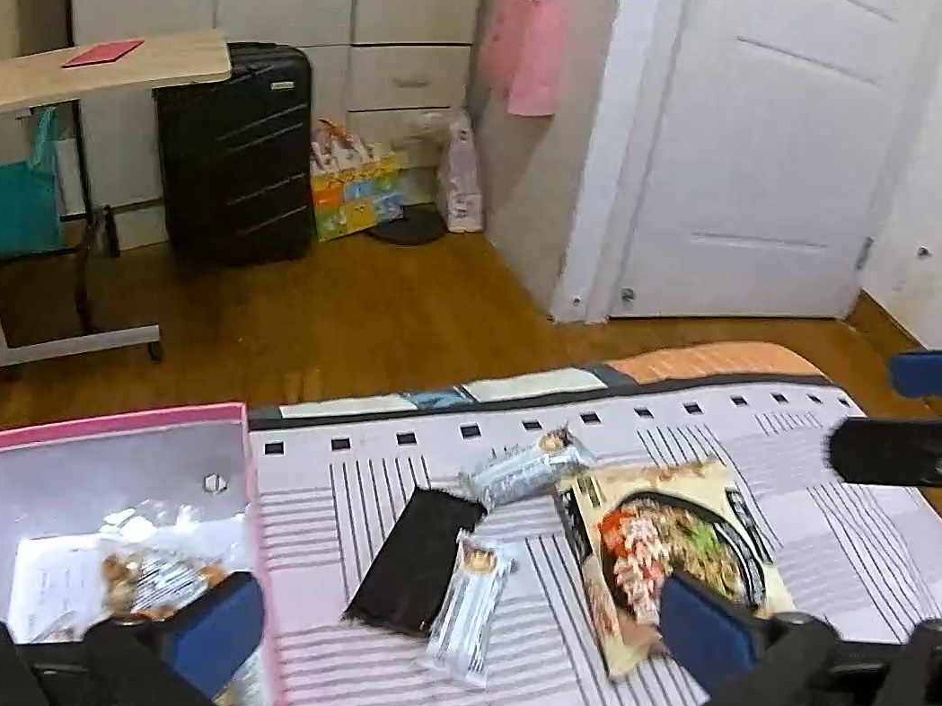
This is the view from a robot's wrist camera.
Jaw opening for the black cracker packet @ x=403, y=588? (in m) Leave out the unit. 0.053
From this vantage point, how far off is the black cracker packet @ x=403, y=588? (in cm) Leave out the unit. 43.6
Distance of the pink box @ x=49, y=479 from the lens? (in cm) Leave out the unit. 41.4
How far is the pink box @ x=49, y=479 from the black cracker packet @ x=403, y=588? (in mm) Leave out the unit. 263
